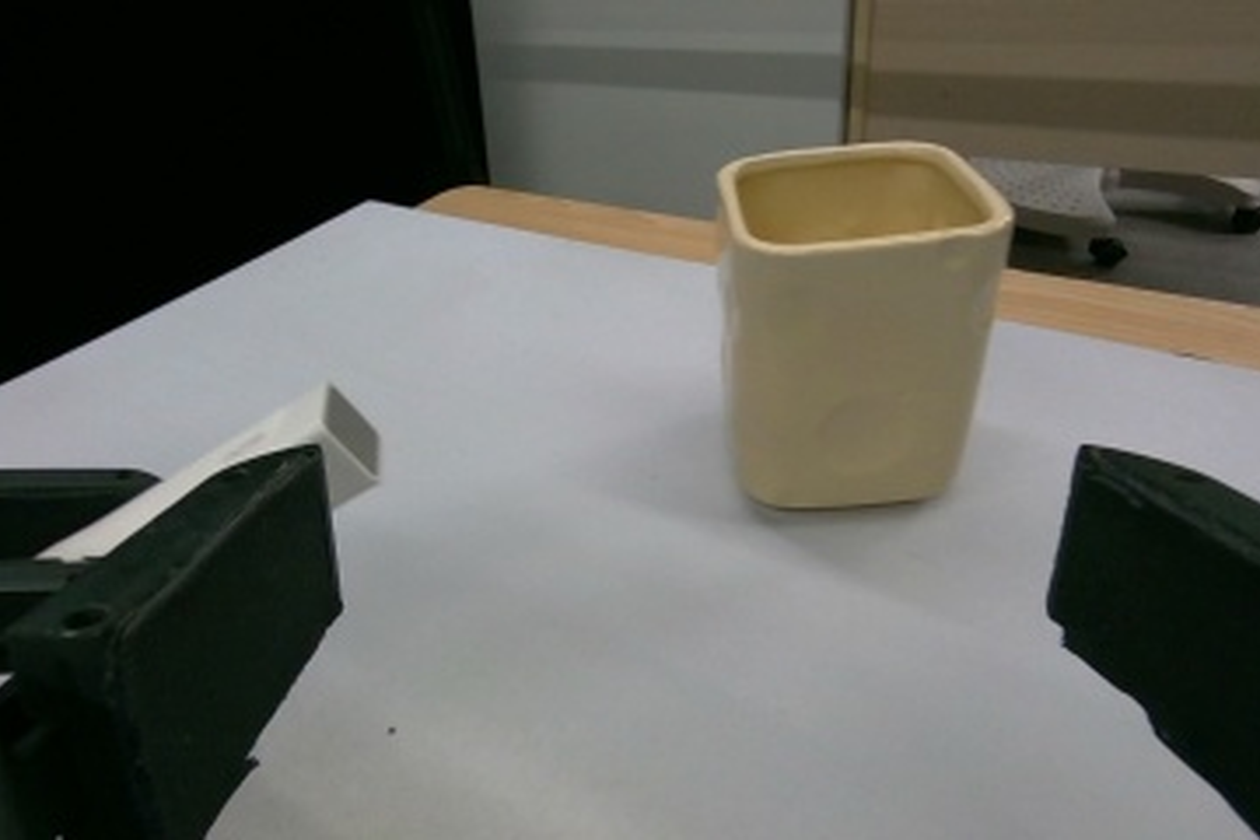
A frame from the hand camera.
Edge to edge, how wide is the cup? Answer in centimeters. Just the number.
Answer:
8.0
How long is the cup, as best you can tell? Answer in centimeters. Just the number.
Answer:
12.8
